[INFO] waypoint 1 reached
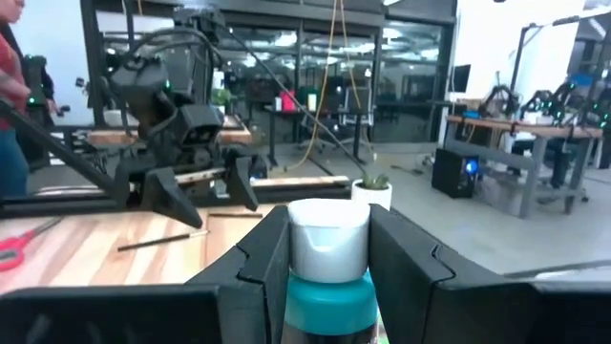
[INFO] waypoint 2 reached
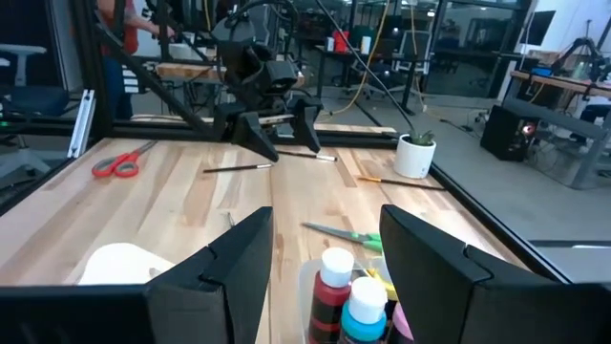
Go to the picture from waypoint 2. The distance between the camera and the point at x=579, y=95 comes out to 9.3 feet.
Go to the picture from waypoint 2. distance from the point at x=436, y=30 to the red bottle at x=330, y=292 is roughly 17.0 feet
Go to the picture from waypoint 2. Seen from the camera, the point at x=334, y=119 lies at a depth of 12.4 feet.
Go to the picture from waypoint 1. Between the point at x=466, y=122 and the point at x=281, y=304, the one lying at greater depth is the point at x=466, y=122.
